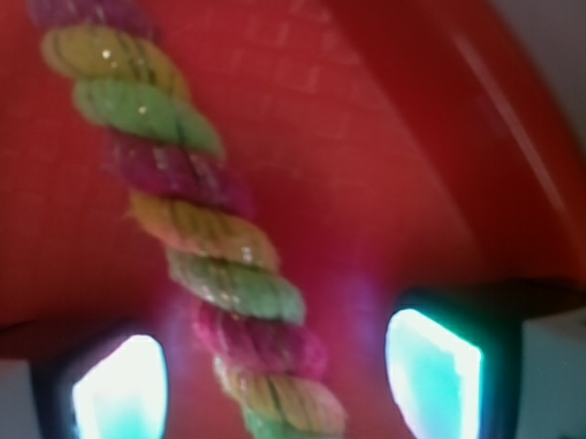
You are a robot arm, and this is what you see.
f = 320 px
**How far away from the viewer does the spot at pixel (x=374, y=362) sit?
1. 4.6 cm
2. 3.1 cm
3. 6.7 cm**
3.

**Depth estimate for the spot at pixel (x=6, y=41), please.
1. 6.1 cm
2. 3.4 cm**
1.

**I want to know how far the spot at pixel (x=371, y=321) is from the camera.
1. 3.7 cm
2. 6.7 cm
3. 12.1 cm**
2.

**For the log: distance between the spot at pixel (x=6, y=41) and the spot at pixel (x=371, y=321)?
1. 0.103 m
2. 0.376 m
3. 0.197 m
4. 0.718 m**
1.

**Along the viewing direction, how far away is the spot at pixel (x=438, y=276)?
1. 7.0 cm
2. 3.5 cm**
1.

